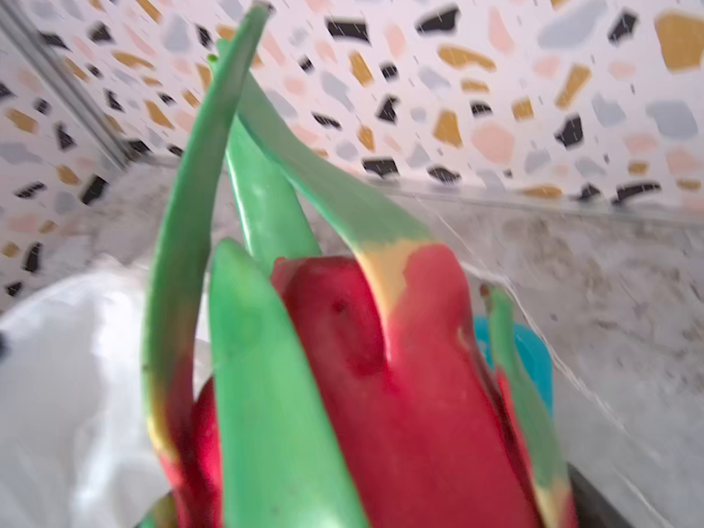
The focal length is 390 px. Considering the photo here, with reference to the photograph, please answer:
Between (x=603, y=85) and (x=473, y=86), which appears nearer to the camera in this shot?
(x=603, y=85)

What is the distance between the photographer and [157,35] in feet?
1.868

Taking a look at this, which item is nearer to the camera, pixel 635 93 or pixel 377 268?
pixel 377 268

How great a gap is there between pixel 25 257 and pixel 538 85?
82.6 cm

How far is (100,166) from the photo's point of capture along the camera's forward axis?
0.791 meters

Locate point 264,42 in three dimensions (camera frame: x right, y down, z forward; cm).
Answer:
(-11.2, -26.9, 51.8)

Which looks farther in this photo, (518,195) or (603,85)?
(518,195)

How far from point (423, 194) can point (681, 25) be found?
32.8cm

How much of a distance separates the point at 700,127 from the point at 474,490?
512mm

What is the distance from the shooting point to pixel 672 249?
0.425m

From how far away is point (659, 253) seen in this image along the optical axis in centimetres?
42.5

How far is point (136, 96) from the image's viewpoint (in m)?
0.684

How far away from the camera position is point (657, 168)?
44.2cm

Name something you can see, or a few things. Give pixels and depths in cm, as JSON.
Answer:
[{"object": "red fruit", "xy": [408, 387], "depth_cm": 7.1}]

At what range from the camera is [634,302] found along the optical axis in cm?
40.1

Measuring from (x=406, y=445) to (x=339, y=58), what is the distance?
50.9 cm

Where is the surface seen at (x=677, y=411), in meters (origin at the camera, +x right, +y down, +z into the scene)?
(0.302, 0.127, 0.339)

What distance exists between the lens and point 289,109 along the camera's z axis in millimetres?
591
